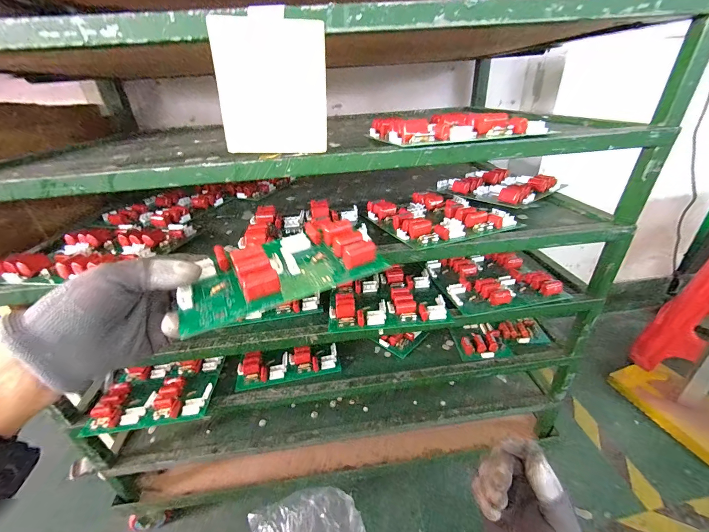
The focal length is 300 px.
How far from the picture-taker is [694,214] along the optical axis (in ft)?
3.240

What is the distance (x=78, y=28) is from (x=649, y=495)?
1.145 m

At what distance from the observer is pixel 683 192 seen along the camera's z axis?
0.946 metres

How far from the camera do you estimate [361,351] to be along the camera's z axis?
0.563 m

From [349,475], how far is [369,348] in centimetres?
26.1

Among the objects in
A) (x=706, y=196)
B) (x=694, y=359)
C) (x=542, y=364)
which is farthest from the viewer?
(x=706, y=196)

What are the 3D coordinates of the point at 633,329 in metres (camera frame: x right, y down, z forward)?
(0.923, 0.208, 1.005)

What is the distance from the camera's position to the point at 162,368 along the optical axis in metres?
0.546

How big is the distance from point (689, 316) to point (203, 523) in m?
1.286

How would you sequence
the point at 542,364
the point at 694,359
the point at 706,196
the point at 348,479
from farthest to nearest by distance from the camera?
the point at 706,196 → the point at 694,359 → the point at 348,479 → the point at 542,364

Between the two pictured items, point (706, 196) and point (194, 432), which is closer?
point (194, 432)

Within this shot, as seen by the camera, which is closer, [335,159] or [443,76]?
[335,159]

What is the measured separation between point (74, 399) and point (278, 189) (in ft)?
1.694

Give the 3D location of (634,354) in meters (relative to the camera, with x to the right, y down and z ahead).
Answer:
(0.857, 0.269, 0.929)

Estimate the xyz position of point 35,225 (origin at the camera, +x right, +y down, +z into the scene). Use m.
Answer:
(-0.560, -0.071, 0.534)

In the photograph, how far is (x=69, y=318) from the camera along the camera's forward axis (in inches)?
8.04

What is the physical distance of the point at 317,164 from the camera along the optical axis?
31.7 cm

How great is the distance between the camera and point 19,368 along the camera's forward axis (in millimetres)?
196

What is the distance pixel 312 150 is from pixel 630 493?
926 mm

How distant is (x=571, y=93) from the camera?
731mm

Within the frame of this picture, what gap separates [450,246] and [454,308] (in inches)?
4.74

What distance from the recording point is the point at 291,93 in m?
0.289

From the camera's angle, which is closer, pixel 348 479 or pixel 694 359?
pixel 348 479
